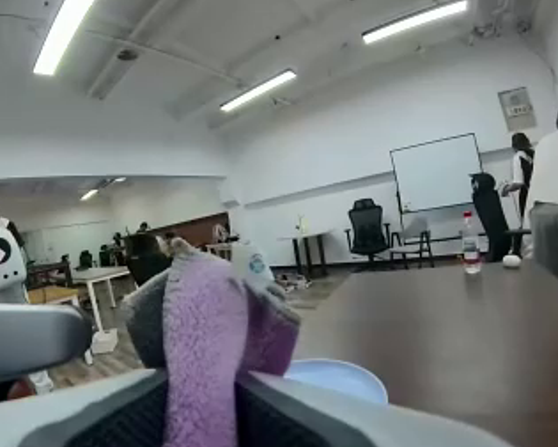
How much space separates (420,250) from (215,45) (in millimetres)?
3834

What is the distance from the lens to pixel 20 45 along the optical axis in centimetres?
183.8

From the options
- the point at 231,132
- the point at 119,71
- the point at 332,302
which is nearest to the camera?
the point at 332,302

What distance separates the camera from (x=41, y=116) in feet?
8.20

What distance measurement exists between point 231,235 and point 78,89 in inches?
162.34

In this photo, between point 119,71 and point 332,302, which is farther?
point 119,71

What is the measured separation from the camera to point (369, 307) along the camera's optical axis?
901 millimetres

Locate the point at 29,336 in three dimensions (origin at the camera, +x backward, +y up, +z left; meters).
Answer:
(-0.062, -0.040, 0.085)

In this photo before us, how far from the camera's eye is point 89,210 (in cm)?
501.8

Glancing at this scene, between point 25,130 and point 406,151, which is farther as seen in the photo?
point 406,151

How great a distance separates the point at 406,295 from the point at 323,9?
3.73 metres

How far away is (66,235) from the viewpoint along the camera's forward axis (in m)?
4.74

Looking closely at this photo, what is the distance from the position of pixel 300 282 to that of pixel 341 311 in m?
3.38

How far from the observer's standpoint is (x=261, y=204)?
19.153 feet

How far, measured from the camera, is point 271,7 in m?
2.93

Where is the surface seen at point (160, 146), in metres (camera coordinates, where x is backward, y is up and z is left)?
(-4.277, 1.396, 2.016)

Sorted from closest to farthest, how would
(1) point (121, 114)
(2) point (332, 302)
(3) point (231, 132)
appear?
(2) point (332, 302) < (1) point (121, 114) < (3) point (231, 132)

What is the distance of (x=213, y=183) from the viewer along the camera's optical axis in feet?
19.68

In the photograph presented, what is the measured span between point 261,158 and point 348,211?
6.967 feet

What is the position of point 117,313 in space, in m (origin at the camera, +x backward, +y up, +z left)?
(-3.575, -1.453, 2.505)

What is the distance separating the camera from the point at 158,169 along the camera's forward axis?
419.7 cm

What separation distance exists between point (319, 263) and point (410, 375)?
4.84 m

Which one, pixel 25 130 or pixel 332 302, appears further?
pixel 25 130
